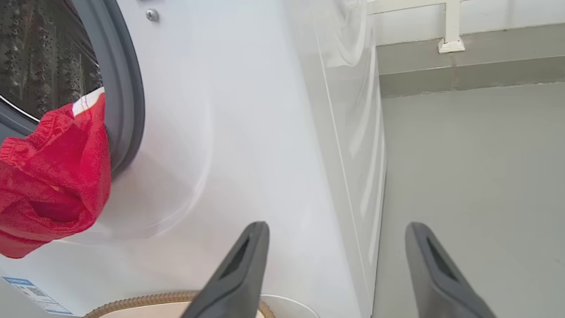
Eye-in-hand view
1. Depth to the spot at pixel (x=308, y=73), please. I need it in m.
0.251
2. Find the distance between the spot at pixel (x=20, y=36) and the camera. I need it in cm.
63.4
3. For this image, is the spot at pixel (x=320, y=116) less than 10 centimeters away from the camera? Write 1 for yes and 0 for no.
0
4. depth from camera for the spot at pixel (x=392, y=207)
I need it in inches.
26.1
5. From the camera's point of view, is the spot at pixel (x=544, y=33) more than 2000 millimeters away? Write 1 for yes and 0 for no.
0
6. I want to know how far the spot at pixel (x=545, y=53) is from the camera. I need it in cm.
89.0
